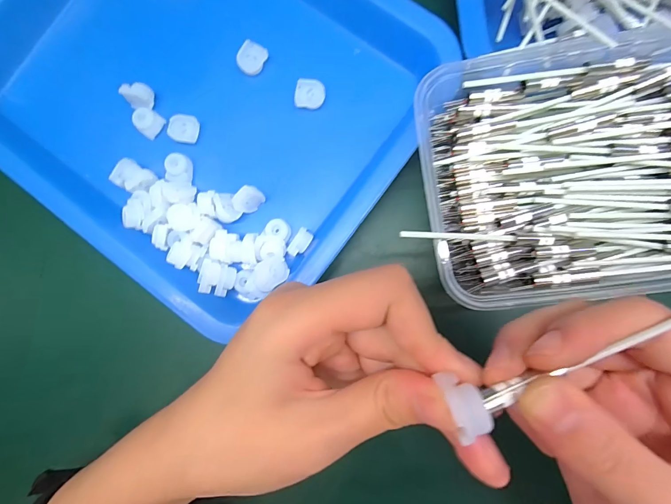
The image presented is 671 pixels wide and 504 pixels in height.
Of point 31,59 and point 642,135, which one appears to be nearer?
point 642,135

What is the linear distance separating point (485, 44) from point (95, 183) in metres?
0.26

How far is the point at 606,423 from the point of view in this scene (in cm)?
9.4

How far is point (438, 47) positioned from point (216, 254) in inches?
6.93

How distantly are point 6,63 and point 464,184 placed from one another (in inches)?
12.30

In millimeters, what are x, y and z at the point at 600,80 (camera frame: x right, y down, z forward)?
(128, -82, 168)

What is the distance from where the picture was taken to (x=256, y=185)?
0.769 feet

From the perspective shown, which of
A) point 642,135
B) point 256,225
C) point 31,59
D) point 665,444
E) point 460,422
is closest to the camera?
point 460,422

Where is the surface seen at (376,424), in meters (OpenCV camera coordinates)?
(0.013, 0.056, 0.114)

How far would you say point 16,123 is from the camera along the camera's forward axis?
0.24 metres

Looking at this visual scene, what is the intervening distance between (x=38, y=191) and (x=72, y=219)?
0.03 meters

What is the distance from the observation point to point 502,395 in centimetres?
9.9

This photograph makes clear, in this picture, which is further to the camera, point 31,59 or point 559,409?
point 31,59

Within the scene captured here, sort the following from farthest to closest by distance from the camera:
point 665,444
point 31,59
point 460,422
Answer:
1. point 31,59
2. point 665,444
3. point 460,422

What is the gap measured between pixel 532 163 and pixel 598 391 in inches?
4.12

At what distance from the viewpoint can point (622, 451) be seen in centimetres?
9.2

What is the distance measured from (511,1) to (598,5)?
4.8 centimetres

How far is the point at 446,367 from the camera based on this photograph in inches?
4.22

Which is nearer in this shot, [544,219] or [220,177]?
[544,219]

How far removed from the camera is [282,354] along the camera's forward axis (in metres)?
0.11

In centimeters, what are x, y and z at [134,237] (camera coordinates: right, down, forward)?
(-12.5, -0.9, 21.7)

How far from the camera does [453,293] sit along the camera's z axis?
0.15 meters

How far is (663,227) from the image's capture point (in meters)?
0.16
